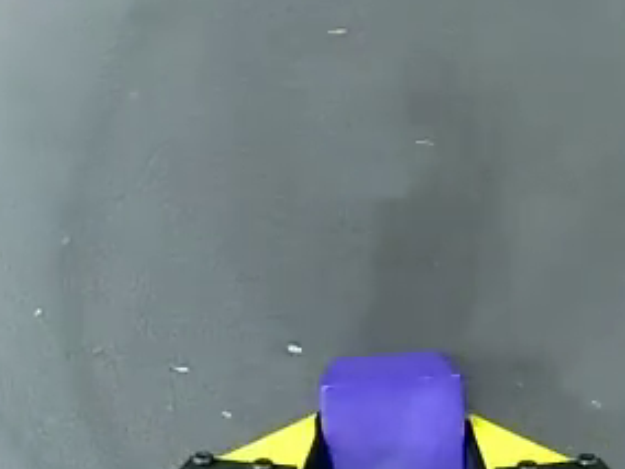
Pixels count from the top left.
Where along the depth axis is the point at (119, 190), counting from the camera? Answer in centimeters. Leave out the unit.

13.6

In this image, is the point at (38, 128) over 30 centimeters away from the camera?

No

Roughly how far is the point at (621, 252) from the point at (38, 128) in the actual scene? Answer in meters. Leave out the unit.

0.200

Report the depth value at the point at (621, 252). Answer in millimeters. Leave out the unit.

121

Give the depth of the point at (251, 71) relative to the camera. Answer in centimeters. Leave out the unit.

13.5

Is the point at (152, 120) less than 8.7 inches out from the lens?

Yes

